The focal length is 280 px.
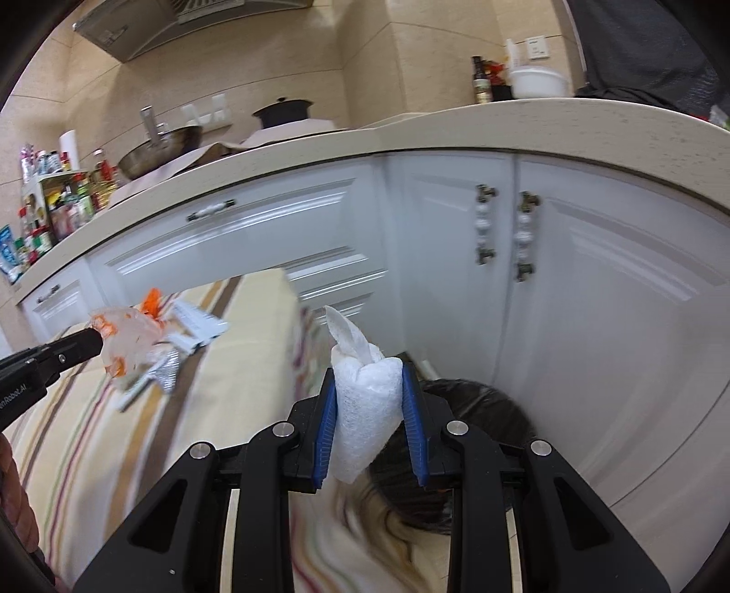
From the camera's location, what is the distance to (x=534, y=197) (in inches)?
10.85

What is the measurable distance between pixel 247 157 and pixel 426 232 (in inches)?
16.45

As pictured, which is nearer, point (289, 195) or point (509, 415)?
point (509, 415)

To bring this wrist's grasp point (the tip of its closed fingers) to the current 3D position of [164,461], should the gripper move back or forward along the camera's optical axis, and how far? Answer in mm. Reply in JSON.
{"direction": "forward", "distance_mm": 22}

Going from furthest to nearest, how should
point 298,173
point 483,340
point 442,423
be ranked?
point 298,173, point 483,340, point 442,423

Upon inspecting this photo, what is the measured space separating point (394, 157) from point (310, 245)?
0.293 meters

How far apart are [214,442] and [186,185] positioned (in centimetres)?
54.1

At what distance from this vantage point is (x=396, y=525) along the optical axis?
47.2cm

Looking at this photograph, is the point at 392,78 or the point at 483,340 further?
the point at 392,78

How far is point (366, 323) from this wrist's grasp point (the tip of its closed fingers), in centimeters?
70.5

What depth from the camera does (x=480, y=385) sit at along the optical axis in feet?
1.519

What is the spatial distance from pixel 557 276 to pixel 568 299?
0.032 m

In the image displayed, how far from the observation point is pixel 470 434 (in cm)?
7.2

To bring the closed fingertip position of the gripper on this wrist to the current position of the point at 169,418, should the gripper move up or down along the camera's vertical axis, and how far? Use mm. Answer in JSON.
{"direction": "down", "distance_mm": 65}

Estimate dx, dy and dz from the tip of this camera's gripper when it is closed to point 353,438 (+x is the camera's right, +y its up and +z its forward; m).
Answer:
(-0.007, -0.019, -0.021)

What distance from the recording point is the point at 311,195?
60.8cm

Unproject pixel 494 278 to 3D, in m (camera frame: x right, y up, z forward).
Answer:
(0.198, 0.044, 0.407)

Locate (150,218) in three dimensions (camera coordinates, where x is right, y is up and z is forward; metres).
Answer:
(-0.498, 0.200, 0.471)

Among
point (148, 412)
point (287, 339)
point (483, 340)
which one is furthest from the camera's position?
point (483, 340)

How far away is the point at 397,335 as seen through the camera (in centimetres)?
90.1

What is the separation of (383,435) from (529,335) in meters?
0.349

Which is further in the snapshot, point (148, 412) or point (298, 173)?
point (298, 173)

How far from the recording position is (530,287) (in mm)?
342

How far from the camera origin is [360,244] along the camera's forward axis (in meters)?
0.713

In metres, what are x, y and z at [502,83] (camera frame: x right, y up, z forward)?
(0.394, 0.660, 0.557)

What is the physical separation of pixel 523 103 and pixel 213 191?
592 mm

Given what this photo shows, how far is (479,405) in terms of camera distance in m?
0.449
